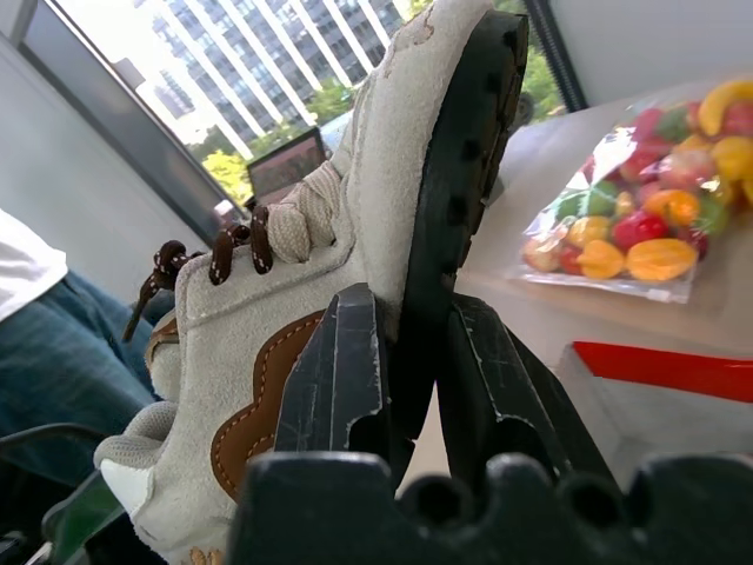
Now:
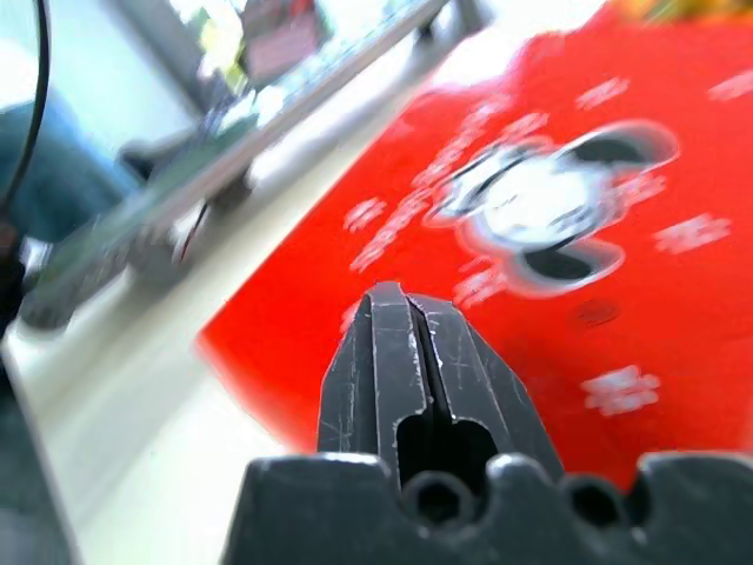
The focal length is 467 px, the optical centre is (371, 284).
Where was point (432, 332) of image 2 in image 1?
moved
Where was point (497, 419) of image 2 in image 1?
on the gripper
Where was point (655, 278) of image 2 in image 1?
out of view
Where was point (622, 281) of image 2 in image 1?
out of view
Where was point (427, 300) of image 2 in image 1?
moved
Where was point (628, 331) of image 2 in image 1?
out of view
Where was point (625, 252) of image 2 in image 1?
out of view
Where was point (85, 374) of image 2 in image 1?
out of view
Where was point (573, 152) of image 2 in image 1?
out of view
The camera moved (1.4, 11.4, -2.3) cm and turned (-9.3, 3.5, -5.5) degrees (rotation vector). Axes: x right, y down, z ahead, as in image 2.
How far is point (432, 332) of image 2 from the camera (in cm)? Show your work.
Match in image 1: it moved, so can't triangulate
Depth by eye ≈ 7.7 cm
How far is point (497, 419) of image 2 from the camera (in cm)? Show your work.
Match in image 1: it moves with the camera, so can't triangulate
Depth by eye ≈ 6.2 cm
